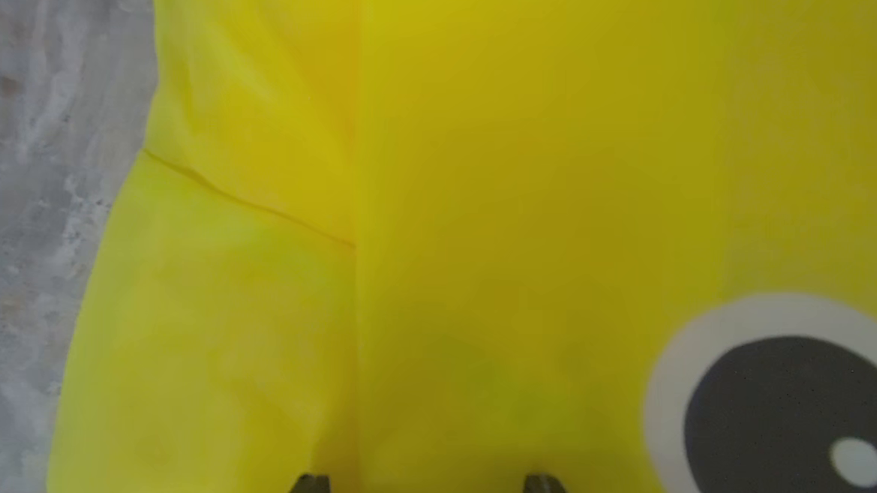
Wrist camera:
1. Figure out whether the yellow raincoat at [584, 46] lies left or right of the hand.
right
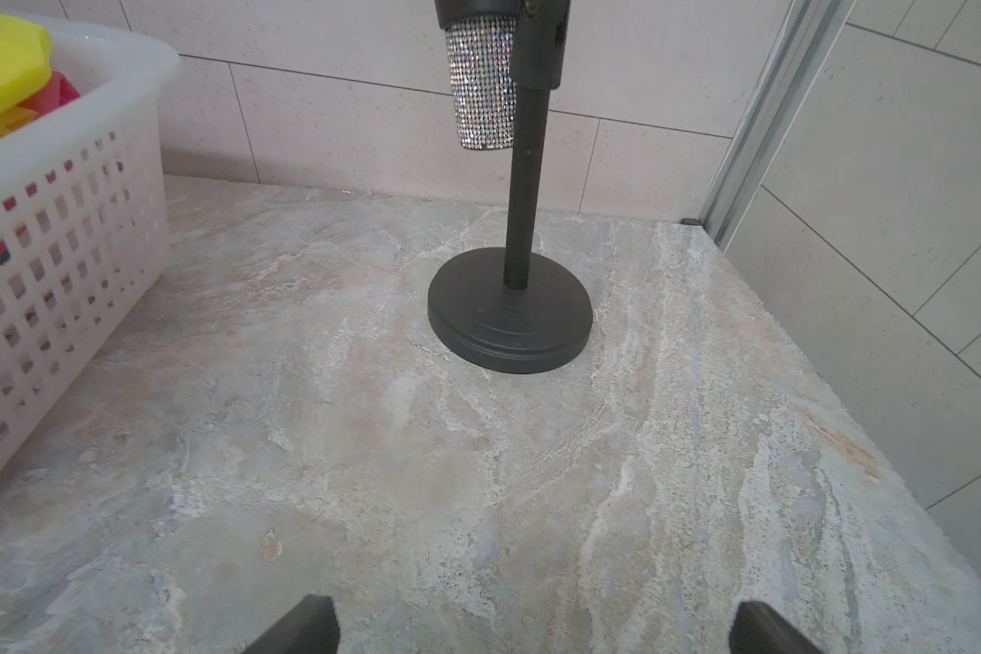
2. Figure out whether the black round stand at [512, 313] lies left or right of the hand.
left
